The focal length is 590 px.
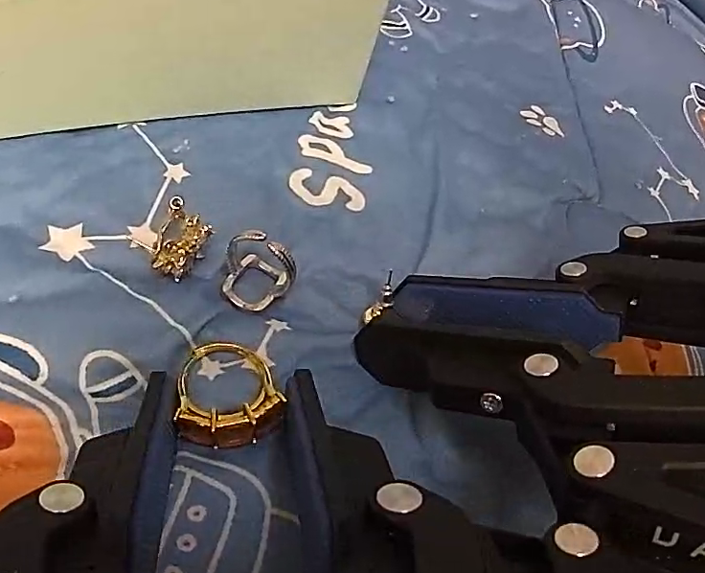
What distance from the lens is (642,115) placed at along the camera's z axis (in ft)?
0.943

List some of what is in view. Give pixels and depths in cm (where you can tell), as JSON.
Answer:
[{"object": "pale green box", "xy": [64, 71], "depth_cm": 14.1}, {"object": "small gold charm", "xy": [181, 243], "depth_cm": 14.2}, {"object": "silver ring", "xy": [258, 269]}]

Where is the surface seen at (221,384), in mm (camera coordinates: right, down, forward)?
(-28, 22, 126)

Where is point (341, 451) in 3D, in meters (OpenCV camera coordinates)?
(-0.001, 0.028, 0.097)

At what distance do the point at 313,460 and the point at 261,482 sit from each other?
0.080ft

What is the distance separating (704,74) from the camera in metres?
0.340

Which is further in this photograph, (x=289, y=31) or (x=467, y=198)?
(x=467, y=198)

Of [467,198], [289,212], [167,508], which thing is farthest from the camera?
[467,198]

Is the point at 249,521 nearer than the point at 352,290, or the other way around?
the point at 249,521

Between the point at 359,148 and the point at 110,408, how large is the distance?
0.386 ft

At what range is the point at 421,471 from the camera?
5.03 inches

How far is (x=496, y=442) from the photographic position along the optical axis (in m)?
0.138

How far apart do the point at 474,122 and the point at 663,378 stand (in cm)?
14.9

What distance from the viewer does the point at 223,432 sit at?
115 mm

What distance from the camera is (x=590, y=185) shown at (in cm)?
22.8

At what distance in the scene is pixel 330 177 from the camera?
17.8 cm

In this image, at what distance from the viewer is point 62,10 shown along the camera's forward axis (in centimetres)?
12.6

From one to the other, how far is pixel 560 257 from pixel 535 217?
0.018 metres
